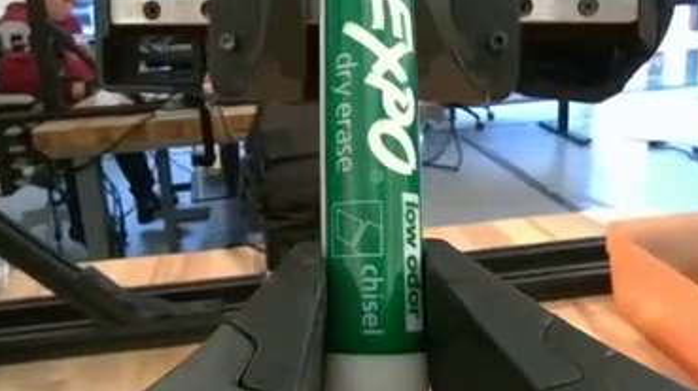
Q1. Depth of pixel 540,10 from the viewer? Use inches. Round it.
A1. Roughly 8 in

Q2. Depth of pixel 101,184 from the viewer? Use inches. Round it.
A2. Roughly 57 in

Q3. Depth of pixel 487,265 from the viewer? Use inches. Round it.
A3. Roughly 21 in

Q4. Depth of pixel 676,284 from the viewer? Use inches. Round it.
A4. Roughly 16 in

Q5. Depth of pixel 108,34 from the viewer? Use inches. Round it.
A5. Roughly 8 in

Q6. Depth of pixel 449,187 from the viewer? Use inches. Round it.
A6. Roughly 133 in

